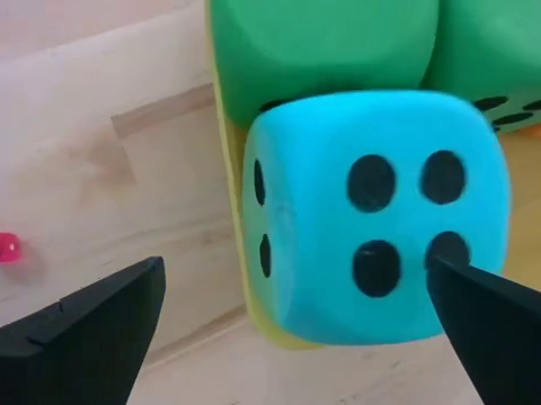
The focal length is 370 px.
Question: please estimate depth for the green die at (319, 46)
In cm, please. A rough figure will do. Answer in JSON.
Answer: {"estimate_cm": 12}

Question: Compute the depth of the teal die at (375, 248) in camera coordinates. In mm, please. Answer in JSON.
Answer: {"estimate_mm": 108}

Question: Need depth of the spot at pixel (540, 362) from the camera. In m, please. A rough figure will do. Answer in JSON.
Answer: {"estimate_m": 0.07}

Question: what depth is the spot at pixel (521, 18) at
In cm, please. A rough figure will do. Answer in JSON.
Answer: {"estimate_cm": 13}

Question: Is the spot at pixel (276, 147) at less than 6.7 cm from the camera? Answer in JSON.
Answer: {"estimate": false}

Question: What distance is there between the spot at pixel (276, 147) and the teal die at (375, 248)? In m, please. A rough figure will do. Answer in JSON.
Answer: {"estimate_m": 0.04}

